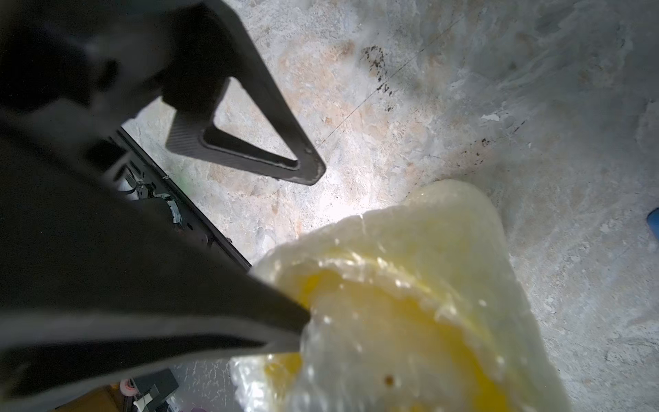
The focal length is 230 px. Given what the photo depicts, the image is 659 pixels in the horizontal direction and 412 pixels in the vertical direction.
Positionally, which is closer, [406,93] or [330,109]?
[406,93]

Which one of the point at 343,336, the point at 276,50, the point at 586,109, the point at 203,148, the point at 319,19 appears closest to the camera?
the point at 343,336

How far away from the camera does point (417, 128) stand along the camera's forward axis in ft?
0.658

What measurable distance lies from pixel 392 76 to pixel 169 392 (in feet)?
2.249

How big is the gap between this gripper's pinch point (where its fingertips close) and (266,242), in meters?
0.233

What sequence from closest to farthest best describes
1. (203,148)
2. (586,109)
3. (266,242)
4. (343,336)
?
(343,336) < (203,148) < (586,109) < (266,242)

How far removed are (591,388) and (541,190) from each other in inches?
5.72

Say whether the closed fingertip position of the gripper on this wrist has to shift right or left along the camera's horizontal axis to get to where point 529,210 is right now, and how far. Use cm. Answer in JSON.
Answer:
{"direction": "right", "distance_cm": 14.5}

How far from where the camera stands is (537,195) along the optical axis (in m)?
0.171

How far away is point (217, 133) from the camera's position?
0.122 meters

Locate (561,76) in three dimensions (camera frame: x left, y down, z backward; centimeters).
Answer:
(-15.2, -8.0, -15.5)

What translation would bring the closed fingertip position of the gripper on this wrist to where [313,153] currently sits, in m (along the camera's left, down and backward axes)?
(0.013, -0.077, -0.034)

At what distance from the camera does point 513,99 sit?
16.8 cm

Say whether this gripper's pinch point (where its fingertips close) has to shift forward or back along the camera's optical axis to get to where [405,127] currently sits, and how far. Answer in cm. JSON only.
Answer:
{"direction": "forward", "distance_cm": 11.0}

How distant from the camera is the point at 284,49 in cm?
25.1

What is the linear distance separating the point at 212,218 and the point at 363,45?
0.993 feet

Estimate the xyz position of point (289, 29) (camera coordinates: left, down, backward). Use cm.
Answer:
(4.9, -17.2, -24.4)

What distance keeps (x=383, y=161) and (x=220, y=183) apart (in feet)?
0.795

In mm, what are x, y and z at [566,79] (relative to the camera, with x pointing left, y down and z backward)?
(-154, -78, -154)

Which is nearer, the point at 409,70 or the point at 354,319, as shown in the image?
the point at 354,319

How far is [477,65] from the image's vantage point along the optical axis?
6.88 inches

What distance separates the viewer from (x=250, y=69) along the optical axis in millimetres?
100

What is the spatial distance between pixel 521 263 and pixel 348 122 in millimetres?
185

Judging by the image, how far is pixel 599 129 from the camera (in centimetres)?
15.0

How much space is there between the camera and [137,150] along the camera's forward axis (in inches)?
17.05

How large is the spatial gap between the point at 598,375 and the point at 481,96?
0.699 feet

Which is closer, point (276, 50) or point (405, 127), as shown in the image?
point (405, 127)
